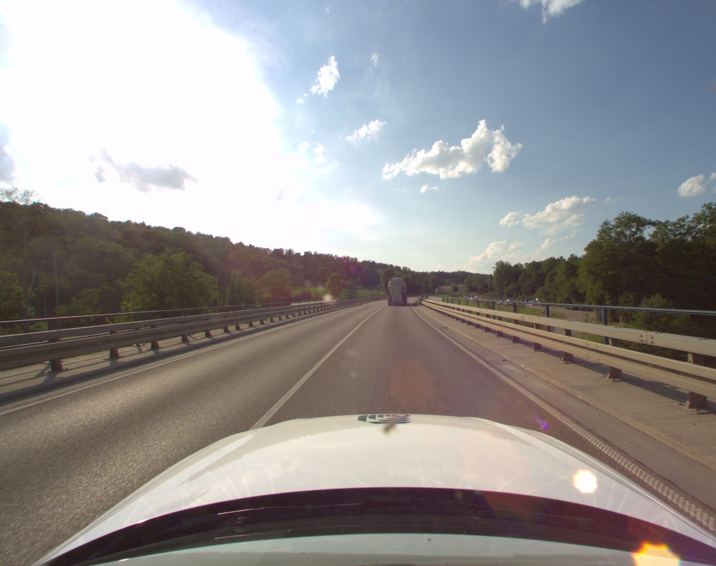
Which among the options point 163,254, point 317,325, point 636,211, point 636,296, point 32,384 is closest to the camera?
point 32,384

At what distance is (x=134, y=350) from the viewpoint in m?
9.33

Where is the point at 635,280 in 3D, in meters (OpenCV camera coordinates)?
(49.38, -0.35, 53.95)

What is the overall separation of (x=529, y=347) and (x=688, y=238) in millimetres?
82556

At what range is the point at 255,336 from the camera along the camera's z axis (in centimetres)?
1247

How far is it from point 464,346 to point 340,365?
164 inches

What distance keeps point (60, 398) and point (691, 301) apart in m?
79.7

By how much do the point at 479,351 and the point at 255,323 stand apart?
13062mm

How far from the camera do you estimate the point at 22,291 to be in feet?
126

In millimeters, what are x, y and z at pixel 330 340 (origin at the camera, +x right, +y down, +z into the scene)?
(-924, 1955, 10982)

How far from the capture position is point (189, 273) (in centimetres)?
4007

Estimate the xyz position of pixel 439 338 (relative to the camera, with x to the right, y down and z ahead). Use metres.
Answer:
(2.85, 1.94, 10.94)

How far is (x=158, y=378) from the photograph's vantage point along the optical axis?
249 inches

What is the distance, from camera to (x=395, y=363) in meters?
7.02

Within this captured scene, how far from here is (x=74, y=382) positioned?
616 centimetres

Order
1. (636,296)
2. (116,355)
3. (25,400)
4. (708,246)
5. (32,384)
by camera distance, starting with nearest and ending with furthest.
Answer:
(25,400) → (32,384) → (116,355) → (636,296) → (708,246)

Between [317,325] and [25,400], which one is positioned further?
[317,325]

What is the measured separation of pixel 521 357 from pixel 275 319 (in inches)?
662

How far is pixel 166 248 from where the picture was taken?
131ft

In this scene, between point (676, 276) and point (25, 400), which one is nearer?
point (25, 400)

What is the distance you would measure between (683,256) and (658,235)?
671 inches

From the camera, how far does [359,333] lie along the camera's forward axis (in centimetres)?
1290

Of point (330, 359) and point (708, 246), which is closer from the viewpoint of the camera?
point (330, 359)
